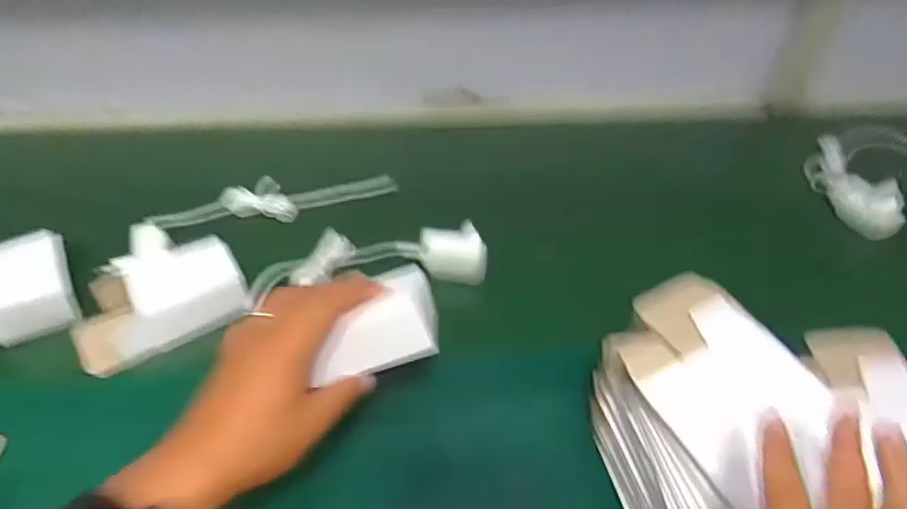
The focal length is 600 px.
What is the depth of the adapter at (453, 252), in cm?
60.5
